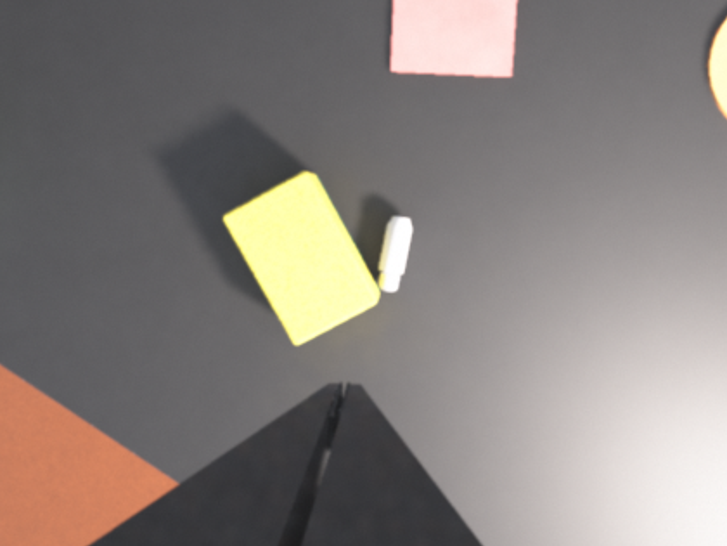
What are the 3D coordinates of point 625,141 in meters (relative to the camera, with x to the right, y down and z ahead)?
(0.193, -0.096, 0.380)

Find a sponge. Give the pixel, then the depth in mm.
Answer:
(303, 257), 377 mm

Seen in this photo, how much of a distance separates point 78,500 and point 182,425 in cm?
123.7

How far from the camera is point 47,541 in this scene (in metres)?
1.468

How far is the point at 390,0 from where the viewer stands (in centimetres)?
38.1

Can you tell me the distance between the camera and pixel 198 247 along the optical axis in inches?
16.53

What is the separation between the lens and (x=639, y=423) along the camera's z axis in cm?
41.0

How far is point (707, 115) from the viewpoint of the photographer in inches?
14.67

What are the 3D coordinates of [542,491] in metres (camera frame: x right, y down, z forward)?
(0.143, 0.172, 0.424)

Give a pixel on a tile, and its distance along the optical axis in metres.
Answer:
[454,9], 0.375 metres

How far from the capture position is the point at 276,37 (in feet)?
1.287

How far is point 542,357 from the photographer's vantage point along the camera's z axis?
409 millimetres

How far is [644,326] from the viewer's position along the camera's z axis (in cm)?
39.9

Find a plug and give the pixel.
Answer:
[393, 252]
